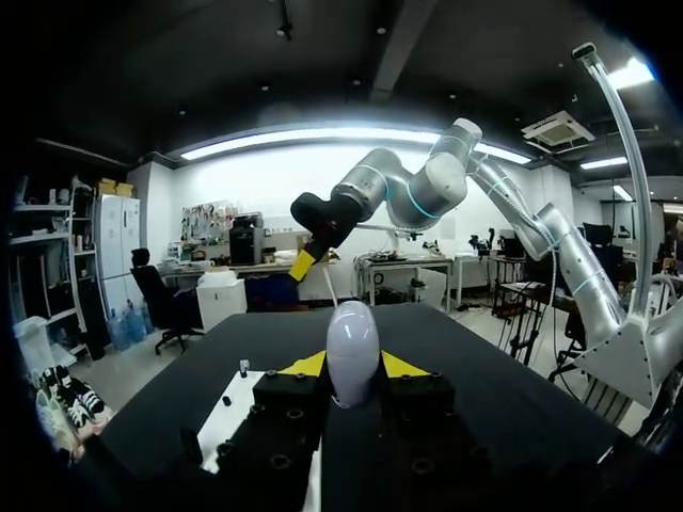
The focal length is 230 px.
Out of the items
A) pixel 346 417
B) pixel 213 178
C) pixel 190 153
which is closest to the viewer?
pixel 346 417

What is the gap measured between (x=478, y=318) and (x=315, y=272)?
7.468 feet

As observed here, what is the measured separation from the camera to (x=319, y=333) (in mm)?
546

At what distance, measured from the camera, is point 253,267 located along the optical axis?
251.1cm

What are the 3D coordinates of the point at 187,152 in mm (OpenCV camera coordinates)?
(-2534, -1743, 2299)

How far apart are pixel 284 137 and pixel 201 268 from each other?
2.073 metres

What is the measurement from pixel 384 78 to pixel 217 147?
2452 millimetres

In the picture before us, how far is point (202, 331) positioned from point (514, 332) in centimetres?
350.8

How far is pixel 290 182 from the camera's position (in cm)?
300.1

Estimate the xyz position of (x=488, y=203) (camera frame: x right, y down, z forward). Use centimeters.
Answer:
(225.2, -113.1, 329.6)

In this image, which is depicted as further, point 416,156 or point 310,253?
point 416,156

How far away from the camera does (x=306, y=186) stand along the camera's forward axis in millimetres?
3026

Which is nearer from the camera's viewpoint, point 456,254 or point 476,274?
point 456,254

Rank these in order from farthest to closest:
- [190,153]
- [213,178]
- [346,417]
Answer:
[213,178] > [190,153] > [346,417]

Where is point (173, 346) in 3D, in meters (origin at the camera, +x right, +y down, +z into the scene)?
(-2.013, 0.848, 1.745)

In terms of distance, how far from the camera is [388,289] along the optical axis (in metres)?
3.194

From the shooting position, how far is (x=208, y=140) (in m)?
2.328

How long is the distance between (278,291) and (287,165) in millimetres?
1833

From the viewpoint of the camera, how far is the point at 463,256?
9.012 feet

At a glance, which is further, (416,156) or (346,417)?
(416,156)

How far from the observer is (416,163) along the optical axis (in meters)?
3.158

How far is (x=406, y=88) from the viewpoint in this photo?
2.401 m

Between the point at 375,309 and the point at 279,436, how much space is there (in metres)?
0.678
